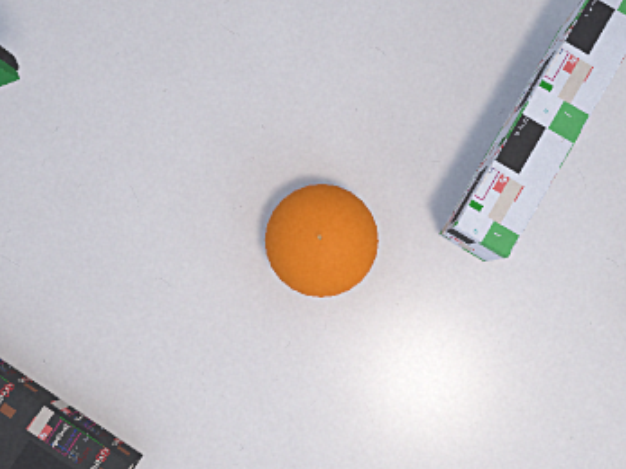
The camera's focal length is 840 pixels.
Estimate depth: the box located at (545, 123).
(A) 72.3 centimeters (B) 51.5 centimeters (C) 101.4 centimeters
B
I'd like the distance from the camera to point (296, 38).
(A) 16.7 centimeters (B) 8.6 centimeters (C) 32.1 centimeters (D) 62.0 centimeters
D
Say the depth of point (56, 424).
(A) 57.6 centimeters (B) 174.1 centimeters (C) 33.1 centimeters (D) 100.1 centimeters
A
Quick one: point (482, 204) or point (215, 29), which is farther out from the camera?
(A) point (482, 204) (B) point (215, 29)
B
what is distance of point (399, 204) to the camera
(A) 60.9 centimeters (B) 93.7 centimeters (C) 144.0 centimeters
A
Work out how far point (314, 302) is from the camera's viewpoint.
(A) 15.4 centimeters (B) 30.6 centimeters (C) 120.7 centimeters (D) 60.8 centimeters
D
